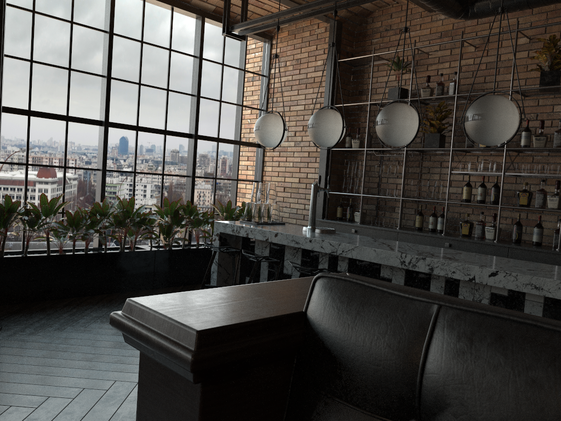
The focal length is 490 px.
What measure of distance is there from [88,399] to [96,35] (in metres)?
4.20

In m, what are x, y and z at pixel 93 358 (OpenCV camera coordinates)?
(-1.32, 1.04, 3.42)

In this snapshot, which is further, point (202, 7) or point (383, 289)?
point (202, 7)

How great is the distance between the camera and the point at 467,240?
4902mm

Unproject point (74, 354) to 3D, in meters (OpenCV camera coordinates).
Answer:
(-1.47, 1.03, 3.48)

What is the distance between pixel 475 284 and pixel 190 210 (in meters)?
3.71

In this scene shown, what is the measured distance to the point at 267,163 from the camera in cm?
724

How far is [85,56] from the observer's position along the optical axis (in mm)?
5437

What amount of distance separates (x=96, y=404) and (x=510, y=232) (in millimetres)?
4273

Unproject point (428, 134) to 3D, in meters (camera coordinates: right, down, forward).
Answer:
(1.66, -0.85, 5.44)

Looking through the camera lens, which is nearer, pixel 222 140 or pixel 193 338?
pixel 193 338

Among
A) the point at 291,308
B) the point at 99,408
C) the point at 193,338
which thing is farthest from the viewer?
the point at 99,408

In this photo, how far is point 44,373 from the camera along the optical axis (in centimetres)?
312

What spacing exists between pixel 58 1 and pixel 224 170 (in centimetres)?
287

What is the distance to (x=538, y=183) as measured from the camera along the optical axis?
491 cm

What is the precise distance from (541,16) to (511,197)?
1.85 meters

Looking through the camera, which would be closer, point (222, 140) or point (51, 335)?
point (51, 335)

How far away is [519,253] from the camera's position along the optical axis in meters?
4.58

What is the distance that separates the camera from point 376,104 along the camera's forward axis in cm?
606

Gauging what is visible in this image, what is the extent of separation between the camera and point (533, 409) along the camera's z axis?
1.33ft

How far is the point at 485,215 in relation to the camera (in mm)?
5317

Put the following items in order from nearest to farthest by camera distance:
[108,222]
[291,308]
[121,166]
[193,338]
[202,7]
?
[193,338] → [291,308] → [108,222] → [121,166] → [202,7]

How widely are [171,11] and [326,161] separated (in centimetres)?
272
